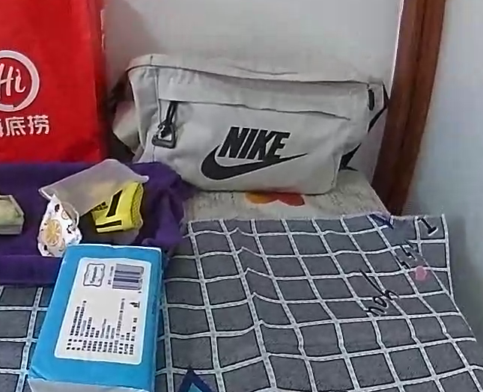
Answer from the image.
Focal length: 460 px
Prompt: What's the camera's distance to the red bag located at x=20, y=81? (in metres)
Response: 0.526 metres

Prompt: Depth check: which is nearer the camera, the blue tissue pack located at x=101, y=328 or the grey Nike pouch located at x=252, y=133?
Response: The blue tissue pack

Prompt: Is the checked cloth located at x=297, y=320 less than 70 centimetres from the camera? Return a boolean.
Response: True

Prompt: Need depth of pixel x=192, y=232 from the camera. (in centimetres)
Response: 53.9 centimetres

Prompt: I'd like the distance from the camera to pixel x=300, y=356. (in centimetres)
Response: 39.4 centimetres

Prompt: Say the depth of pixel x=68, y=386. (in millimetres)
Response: 283 millimetres

